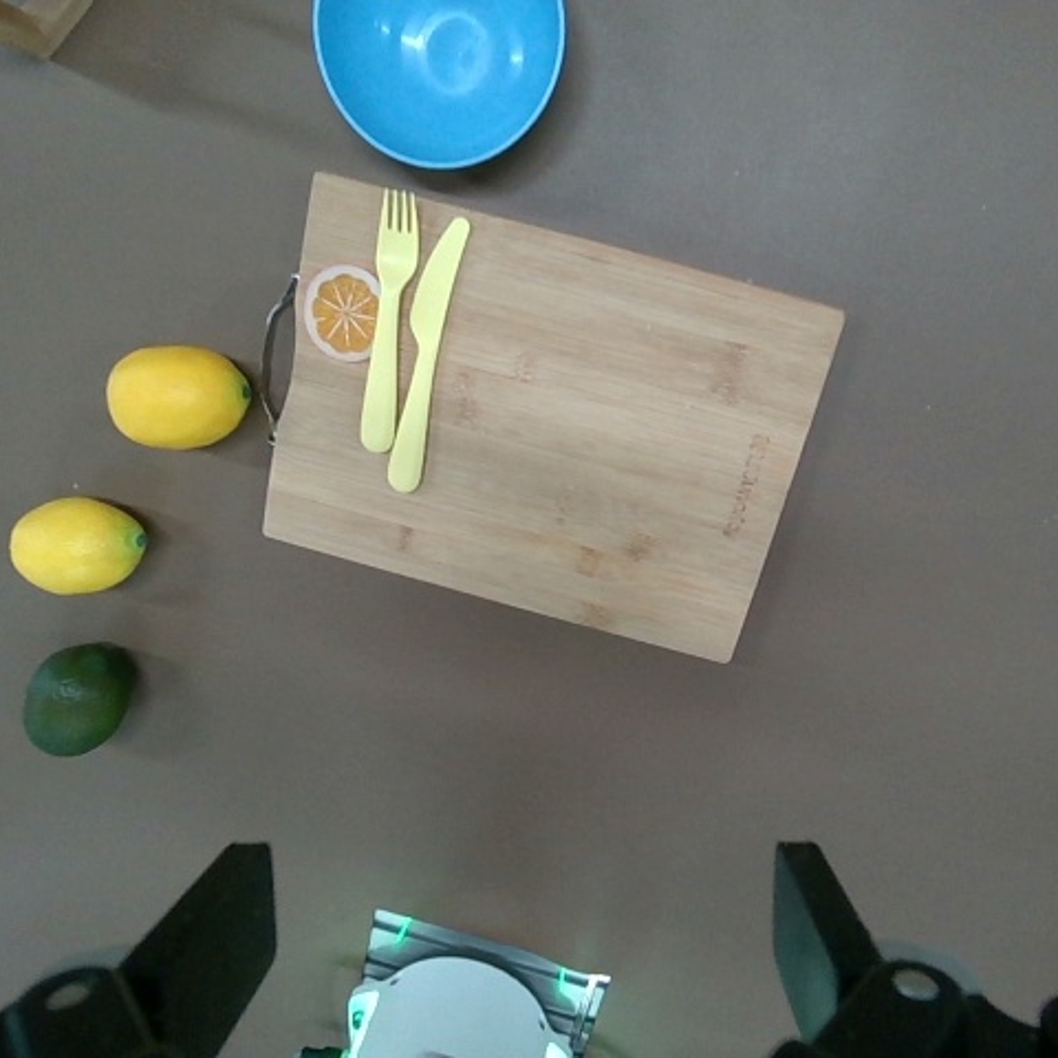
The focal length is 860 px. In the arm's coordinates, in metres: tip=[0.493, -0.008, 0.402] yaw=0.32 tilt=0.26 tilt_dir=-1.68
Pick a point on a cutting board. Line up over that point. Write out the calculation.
Cutting board: at (574, 422)
Spot straight below the gripper: (632, 437)
Gap right in the image ≈ -0.036 m
Gap up in the image ≈ 0.009 m
Image right, in the arm's axes = (cos(yaw), sin(yaw)) = (cos(0.32), sin(0.32)) = (0.949, 0.315)
Image up, in the arm's axes = (-sin(yaw), cos(yaw)) = (-0.315, 0.949)
Move = gap right * image right + gap up * image up = -0.036 * (0.949, 0.315) + 0.009 * (-0.315, 0.949) = (-0.037, -0.003) m
Goal = tip + move = (0.493, -0.008) + (-0.037, -0.003) = (0.456, -0.011) m
Length of the move = sqrt((-0.037)^2 + (-0.003)^2) = 0.037 m
Already lined up (within 0.02 m)? 0.037 >= 0.02, so no
